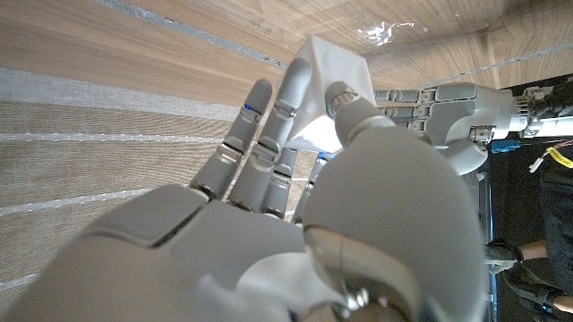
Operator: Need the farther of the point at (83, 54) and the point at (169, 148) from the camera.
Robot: The point at (169, 148)
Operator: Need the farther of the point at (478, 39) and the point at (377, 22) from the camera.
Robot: The point at (478, 39)
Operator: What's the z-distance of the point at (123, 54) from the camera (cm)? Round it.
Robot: 29 cm
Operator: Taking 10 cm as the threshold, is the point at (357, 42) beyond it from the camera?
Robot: Yes
